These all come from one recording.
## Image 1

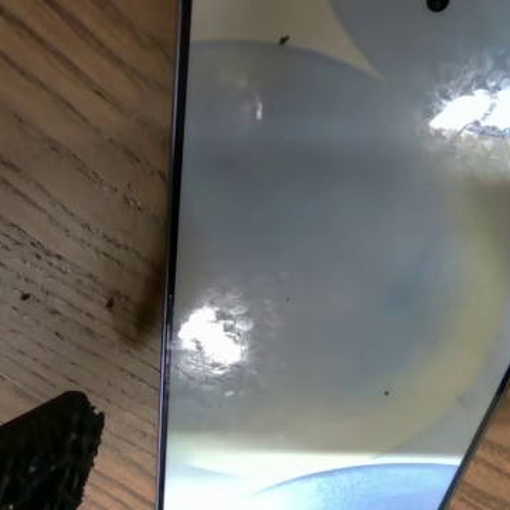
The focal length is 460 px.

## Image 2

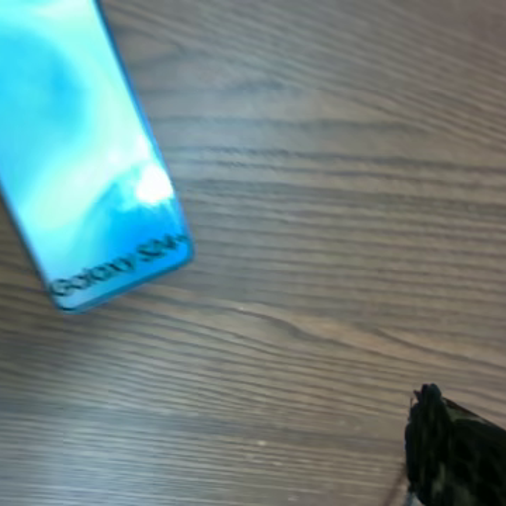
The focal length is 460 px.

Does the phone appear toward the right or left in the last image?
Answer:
left
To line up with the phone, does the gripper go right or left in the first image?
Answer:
right
